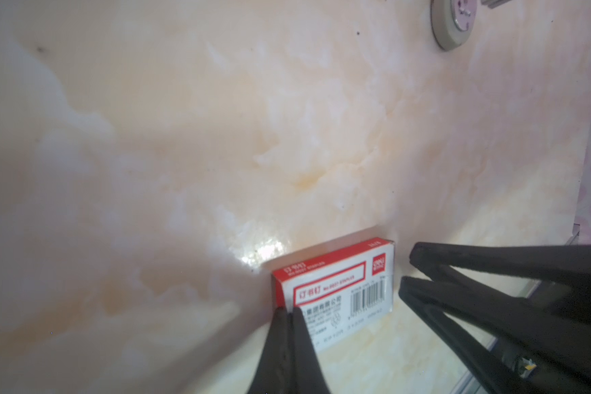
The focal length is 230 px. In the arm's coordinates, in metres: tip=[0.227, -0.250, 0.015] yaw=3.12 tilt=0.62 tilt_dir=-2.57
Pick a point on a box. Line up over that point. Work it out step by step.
Box: pixel (335, 282)
Where the gripper would land: (273, 309)
Error right in the image ≈ 0.026 m
Error up in the image ≈ 0.010 m
Image right, in the arm's axes = (cos(yaw), sin(yaw)) = (cos(3.12), sin(3.12)) = (-1.000, 0.022)
Image up, in the arm's axes = (-sin(yaw), cos(yaw)) = (-0.022, -1.000)
Move = error right × image right + error up × image up = 0.026 × (-1.000, 0.022) + 0.010 × (-0.022, -1.000) = (-0.026, -0.009) m
Goal = tip + move = (0.227, -0.250) + (-0.026, -0.009) = (0.201, -0.259) m
Length of the move = √((-0.026)² + (-0.009)²) = 0.028 m
Already lined up (within 0.02 m)? 0.028 ≥ 0.02, so no
